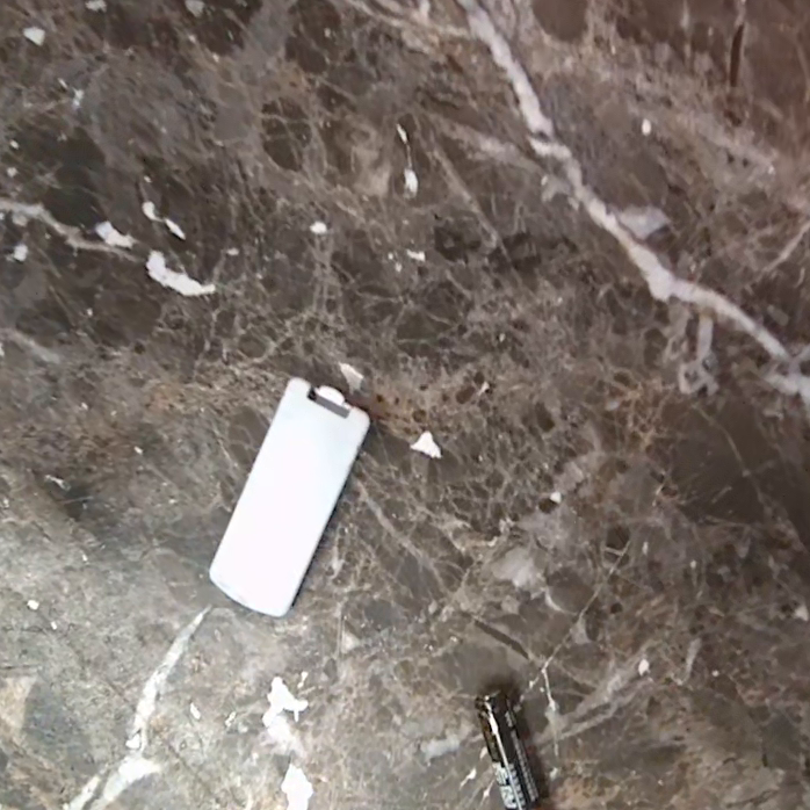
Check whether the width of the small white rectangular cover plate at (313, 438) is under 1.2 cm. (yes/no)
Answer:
no
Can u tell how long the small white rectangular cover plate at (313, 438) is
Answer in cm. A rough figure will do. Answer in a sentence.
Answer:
At its longest, the small white rectangular cover plate at (313, 438) measures roughly 6 cm.
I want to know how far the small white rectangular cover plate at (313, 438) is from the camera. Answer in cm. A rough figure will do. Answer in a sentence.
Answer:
The distance between the lens and the small white rectangular cover plate at (313, 438) is 21 cm.
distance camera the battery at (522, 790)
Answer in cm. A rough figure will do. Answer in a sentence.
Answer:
The estimated depth of the battery at (522, 790) from the camera is 21 cm.
